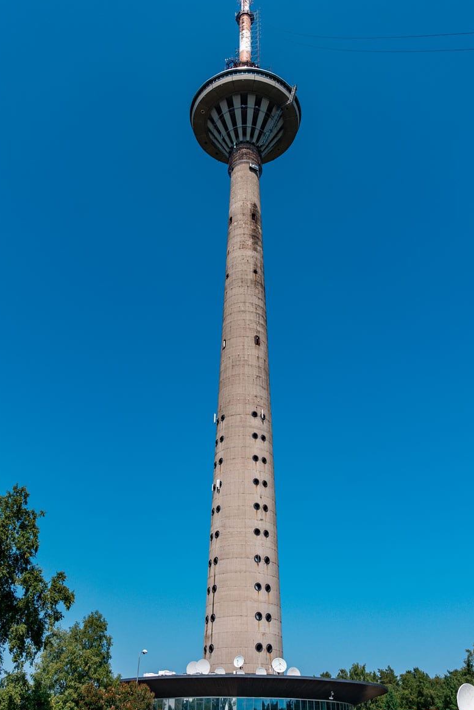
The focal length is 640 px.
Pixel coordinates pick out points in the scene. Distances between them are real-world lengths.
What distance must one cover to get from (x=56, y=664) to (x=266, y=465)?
95.3ft

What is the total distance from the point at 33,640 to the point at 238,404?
3688 cm

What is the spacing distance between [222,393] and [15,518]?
37.4 m

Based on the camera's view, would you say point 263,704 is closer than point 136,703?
No

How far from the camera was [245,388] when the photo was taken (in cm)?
6951

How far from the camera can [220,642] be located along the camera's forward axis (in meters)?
58.9

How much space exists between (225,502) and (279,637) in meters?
13.5

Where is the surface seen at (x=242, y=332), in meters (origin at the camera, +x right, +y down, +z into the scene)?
(0.67, -2.57, 72.84)

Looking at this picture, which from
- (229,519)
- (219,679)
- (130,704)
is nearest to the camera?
(130,704)

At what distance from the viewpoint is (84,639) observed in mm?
66984

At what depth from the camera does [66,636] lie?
227ft

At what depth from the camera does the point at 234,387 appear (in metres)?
69.9

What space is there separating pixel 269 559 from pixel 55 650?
87.7ft

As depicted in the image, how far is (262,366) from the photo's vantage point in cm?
7222

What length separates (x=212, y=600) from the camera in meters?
61.7

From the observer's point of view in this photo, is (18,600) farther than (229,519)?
No

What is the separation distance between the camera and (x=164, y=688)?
5697 centimetres

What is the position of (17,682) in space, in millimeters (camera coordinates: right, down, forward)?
(-11234, 16819, 32936)

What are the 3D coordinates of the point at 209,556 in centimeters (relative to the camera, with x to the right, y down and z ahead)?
(-274, 2045, 6462)

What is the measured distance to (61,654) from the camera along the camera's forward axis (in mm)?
67141

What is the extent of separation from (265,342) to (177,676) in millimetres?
35970

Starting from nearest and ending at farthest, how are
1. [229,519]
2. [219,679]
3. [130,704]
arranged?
[130,704]
[219,679]
[229,519]
